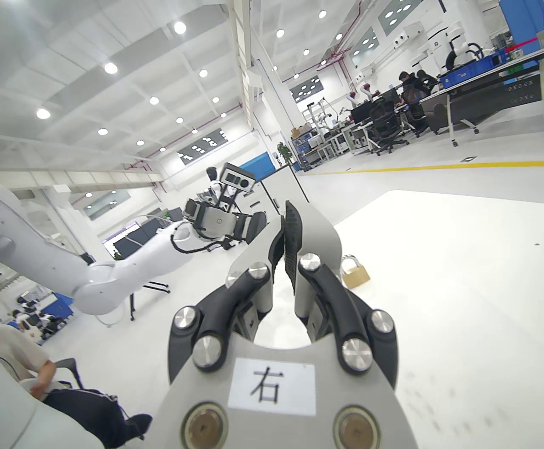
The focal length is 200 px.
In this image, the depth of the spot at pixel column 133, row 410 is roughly 1.289m.
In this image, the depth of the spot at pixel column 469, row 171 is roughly 1.809m.
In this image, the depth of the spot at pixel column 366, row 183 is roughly 3.141m.
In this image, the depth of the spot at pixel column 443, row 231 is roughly 0.355m.
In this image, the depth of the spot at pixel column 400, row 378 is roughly 0.200m.
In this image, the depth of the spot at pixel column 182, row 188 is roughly 5.988m.
